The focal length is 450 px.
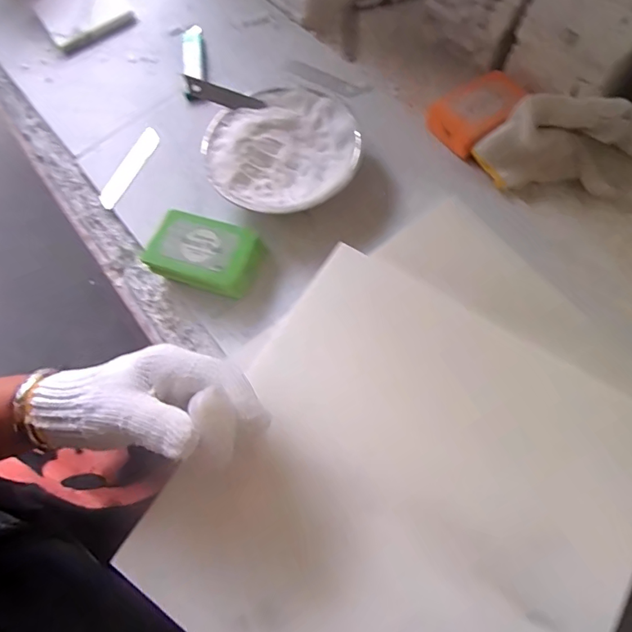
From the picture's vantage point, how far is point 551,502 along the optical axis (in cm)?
32.0

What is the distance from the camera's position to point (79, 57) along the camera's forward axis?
577mm

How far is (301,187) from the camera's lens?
429 mm

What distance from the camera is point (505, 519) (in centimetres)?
32.2

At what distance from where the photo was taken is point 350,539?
0.331 metres

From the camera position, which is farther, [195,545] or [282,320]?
[282,320]

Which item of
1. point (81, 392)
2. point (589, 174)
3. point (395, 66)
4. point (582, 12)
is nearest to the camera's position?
point (81, 392)

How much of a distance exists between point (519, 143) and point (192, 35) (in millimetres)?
416

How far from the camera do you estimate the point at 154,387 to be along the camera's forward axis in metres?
0.303

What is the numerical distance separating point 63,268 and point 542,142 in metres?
1.891

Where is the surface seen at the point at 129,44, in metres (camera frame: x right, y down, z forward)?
(-0.233, -0.341, 0.568)

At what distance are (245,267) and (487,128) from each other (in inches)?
10.52

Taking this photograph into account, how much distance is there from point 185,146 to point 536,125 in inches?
14.18

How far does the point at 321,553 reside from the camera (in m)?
0.329

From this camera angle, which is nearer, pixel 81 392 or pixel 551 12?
pixel 81 392

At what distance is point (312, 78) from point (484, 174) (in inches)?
9.02

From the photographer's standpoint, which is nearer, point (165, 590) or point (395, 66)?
point (165, 590)

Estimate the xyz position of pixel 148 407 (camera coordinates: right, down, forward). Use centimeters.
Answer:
(-10.3, 5.6, 28.9)

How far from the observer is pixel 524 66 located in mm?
448

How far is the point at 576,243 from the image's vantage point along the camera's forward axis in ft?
1.319

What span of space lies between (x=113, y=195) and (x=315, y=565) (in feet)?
1.330

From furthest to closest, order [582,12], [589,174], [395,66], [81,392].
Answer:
[395,66] → [589,174] → [582,12] → [81,392]

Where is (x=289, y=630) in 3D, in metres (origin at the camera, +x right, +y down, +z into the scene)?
(-0.017, 0.210, 0.311)
